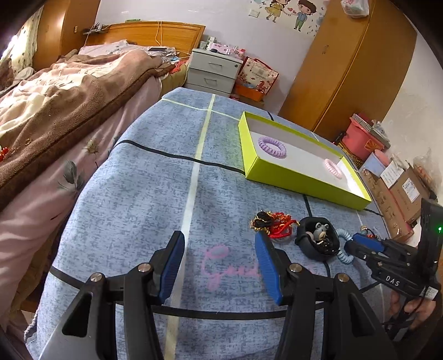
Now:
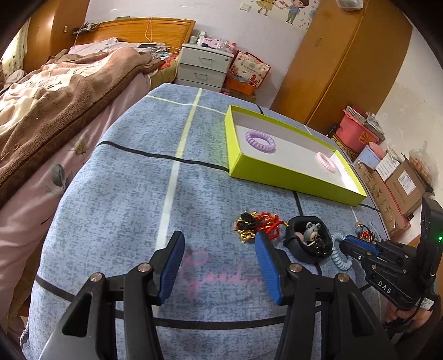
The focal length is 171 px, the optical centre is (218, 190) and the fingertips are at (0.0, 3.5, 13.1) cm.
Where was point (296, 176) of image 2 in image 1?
[306, 180]
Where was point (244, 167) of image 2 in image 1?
[259, 171]
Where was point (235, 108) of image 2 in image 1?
[248, 115]
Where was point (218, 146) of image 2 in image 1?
[233, 150]
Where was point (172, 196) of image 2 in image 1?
[194, 194]
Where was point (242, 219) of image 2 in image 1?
[258, 218]
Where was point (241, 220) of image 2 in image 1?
[258, 218]
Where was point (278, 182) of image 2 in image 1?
[290, 185]
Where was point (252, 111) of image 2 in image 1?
[263, 117]
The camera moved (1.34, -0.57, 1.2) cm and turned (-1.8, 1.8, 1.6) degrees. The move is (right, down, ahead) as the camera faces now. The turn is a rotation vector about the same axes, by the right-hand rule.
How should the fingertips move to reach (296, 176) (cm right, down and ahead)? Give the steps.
Same point in image 1: (306, 180)
Lens distortion: too large to triangulate
Depth ≈ 19.0 cm
Right of the camera ≈ 9.3 cm
Down from the camera ≈ -1.7 cm
Offset = (right, down, depth) − fingertips = (9.3, -1.7, 19.0) − (0.0, 3.5, 13.1) = (9.3, -5.2, 5.9) cm
If I closed now, would that point be between the fingertips? no
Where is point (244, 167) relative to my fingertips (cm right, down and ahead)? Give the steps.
Same point in image 1: (259, 171)
Lens distortion: small
With the camera's turn undone = (259, 171) rotated by (1.8, -1.8, -1.6) degrees = (253, 165)
Disparity in x = 253 − 244 = 9 px, too small to triangulate
Depth ≈ 18.3 cm
Right of the camera = (x − centre x) × depth ÷ focal length = (244 − 218) × 18.3 ÷ 171 = 2.8 cm
Down from the camera = (y − centre y) × depth ÷ focal length = (167 − 190) × 18.3 ÷ 171 = -2.5 cm
Offset = (right, down, depth) − fingertips = (2.8, -2.5, 18.3) − (0.0, 3.5, 13.1) = (2.8, -6.0, 5.2) cm
If I closed now, would that point be between the fingertips? no
